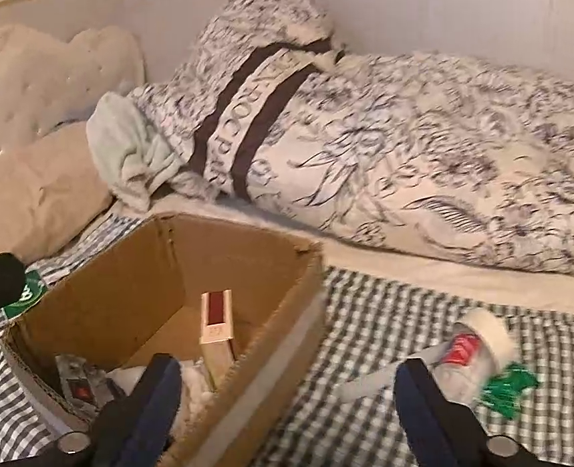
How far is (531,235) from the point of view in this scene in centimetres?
55.5

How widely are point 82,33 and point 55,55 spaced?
191 millimetres

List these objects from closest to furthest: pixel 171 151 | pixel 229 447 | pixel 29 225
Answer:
pixel 229 447 → pixel 29 225 → pixel 171 151

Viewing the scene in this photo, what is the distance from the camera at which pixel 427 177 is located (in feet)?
1.995

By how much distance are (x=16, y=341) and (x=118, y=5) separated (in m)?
1.792

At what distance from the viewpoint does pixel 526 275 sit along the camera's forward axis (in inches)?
22.80

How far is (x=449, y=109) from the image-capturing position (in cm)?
69.2

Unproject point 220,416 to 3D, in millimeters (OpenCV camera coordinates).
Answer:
(-47, 127, 267)

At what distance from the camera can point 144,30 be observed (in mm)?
1638

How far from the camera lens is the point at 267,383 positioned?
0.329m

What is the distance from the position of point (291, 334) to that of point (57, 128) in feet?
4.409

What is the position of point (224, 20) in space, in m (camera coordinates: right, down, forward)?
(-0.157, -0.541, 0.940)

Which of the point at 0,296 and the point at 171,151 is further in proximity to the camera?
the point at 171,151

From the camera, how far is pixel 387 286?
0.582 metres

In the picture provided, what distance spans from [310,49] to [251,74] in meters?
0.218

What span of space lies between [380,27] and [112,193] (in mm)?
961

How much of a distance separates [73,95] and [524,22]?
5.267ft

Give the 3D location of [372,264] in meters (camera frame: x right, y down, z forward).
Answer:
(0.134, 0.048, 0.635)

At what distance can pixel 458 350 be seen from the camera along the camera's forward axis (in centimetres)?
39.7

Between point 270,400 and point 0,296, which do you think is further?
point 270,400

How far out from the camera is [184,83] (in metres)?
0.867

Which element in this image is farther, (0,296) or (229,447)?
(229,447)

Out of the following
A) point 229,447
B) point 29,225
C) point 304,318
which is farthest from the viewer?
point 29,225
